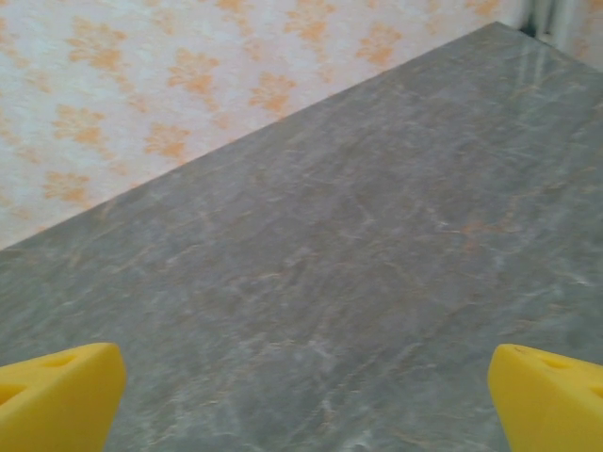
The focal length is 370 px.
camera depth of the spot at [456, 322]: 0.256 meters
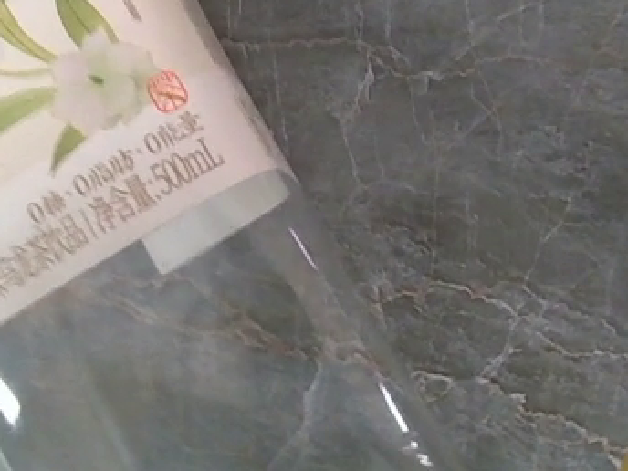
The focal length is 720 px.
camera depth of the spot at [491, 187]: 0.147 meters
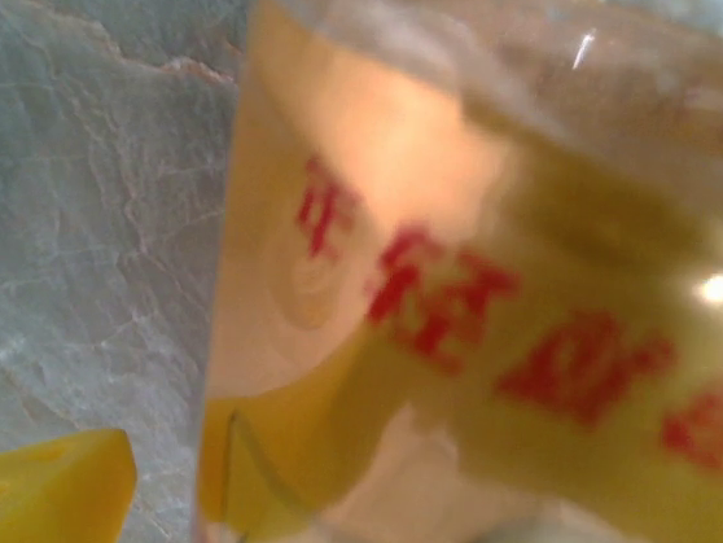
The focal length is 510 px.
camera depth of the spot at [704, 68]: 0.070 meters
